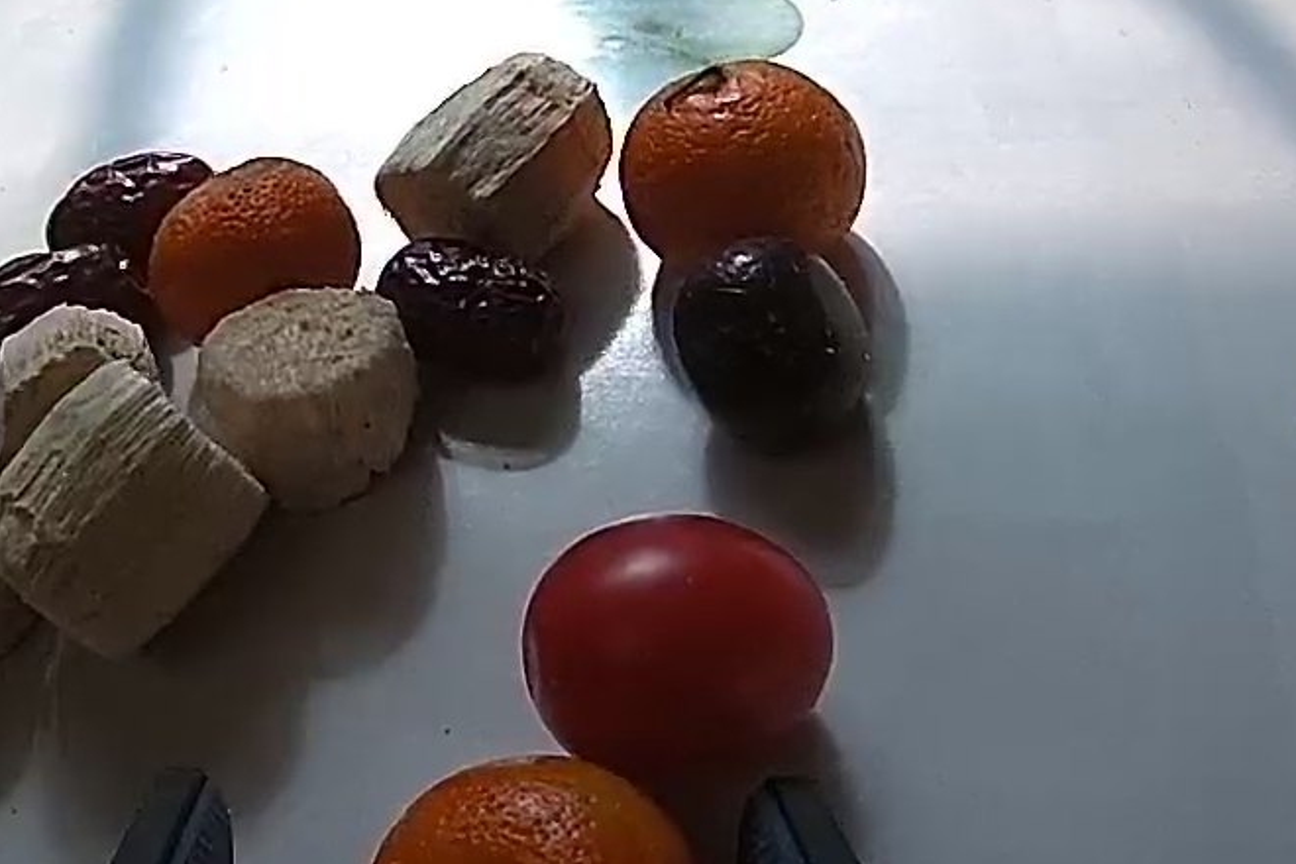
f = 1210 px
Quick check: is the dark round fruit at pixel (x=770, y=338) less than 0.01 m wide? (Y/N)

N

In the photo, compared with the dark round fruit at pixel (x=770, y=338), is the full red tomato at pixel (x=676, y=635) down or up?

down

